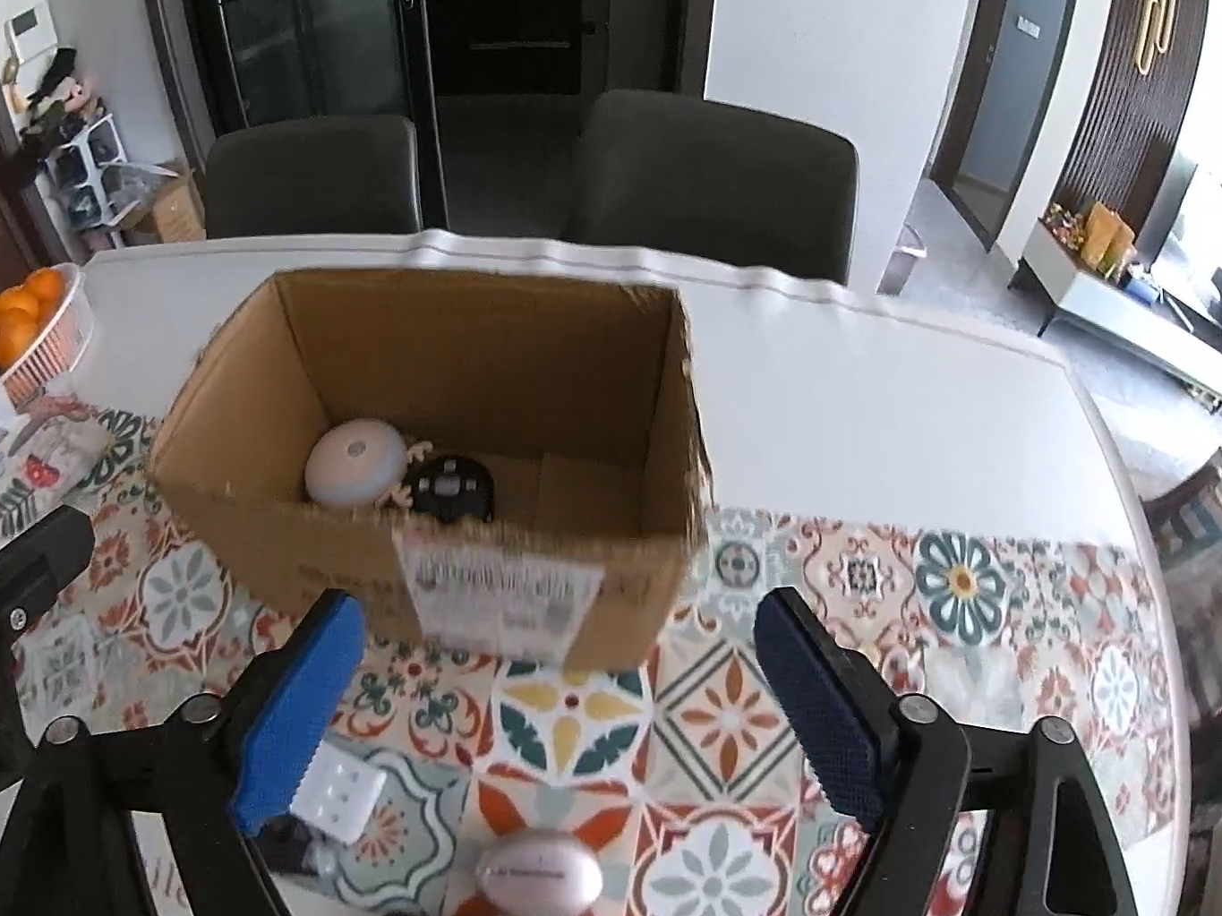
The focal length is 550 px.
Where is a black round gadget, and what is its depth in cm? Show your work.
Pixel: (453, 489)
Edge pixels: (402, 488), (494, 488)
Size in the image = 494 - 402 = 92 px
Physical size ≈ 5.8 cm
Depth = focal length · physical size / size in the image = 550 · 5.8 / 92 = 34.7 cm
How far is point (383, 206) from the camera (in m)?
0.599
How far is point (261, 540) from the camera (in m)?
0.208
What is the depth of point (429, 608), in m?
0.235
